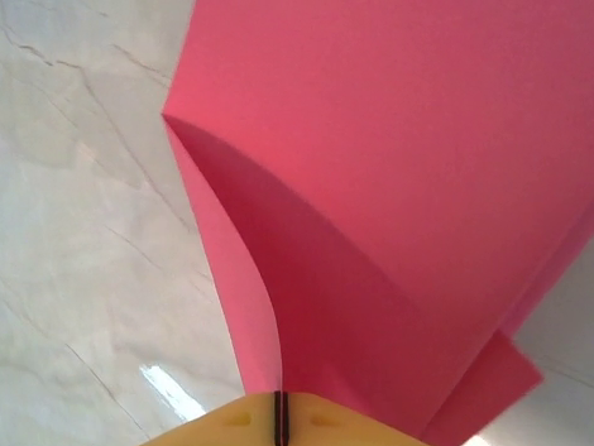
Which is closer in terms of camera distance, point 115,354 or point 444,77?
point 444,77

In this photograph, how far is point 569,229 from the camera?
0.09 meters

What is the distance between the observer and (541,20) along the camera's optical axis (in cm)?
8.0

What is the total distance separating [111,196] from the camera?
0.479ft

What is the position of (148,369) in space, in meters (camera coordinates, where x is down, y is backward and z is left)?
(0.045, -0.149, 0.046)

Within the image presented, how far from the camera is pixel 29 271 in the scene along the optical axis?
16.9cm

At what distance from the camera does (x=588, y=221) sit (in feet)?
0.29

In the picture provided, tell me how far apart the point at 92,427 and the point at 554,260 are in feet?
0.50

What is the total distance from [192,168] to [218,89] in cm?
2.1

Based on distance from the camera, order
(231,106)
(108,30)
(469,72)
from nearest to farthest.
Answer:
(469,72) → (231,106) → (108,30)

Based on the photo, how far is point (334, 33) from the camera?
93mm

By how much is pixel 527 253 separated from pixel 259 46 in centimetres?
6.5

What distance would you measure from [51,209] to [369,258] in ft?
0.38

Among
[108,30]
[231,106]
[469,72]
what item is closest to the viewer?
[469,72]

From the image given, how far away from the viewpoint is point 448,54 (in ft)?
0.28

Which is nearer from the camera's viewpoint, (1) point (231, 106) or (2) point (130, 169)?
(1) point (231, 106)

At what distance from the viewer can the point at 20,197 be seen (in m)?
0.17

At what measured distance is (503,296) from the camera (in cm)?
9.1

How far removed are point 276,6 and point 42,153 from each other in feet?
0.33

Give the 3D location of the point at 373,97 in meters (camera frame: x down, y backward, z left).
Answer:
(-0.023, -0.091, -0.014)

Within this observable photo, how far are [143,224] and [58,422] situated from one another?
90 millimetres

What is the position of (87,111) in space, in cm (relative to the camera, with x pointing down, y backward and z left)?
(-3.3, -14.5, 6.2)
